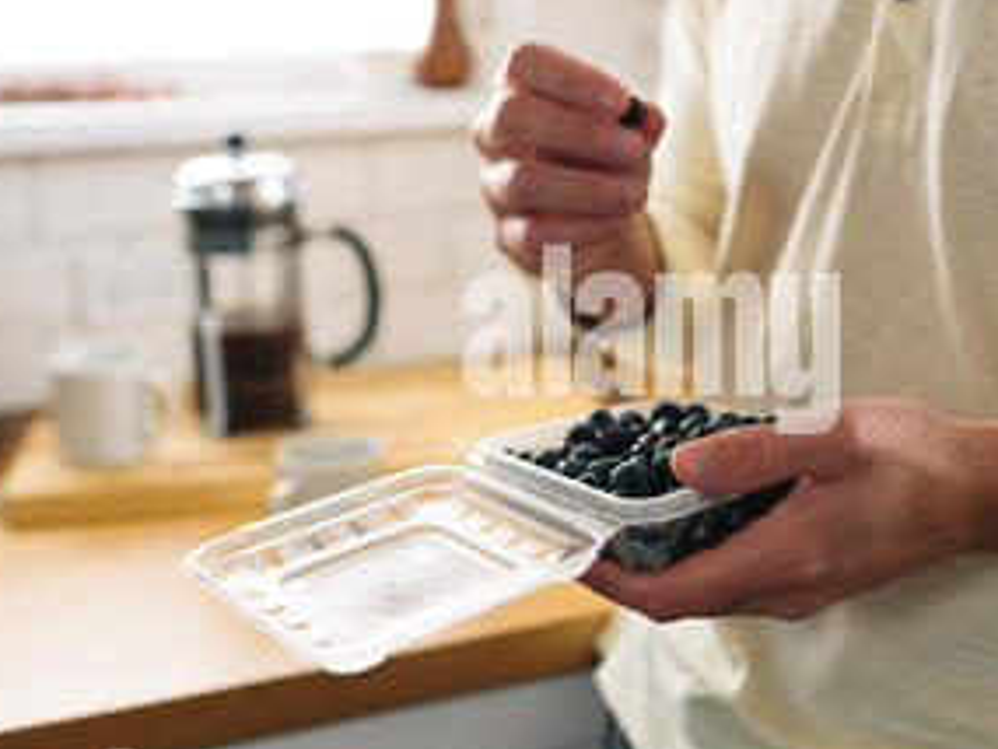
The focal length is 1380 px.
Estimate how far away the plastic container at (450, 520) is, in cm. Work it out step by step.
Opposite edges: (226, 607), (775, 417)
True span ≈ 21.7 cm
Span in pixels = √((775 − 226)² + (607 − 417)²) = 581 px
Distance from the camera = focal length × true span ÷ span in pixels = 1380 × 21.7 ÷ 581 = 51.5 cm
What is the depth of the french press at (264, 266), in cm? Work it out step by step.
Opposite edges: (241, 134), (275, 431)
True span ≈ 28.0 cm
Span in pixels = √((275 − 241)² + (431 − 134)²) = 299 px
Distance from the camera = focal length × true span ÷ span in pixels = 1380 × 28.0 ÷ 299 = 129.2 cm
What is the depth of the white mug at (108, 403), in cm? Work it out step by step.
Opposite edges: (108, 337), (108, 467)
True span ≈ 11.4 cm
Span in pixels = 467 − 337 = 130 px
Distance from the camera = focal length × true span ÷ span in pixels = 1380 × 11.4 ÷ 130 = 121.0 cm
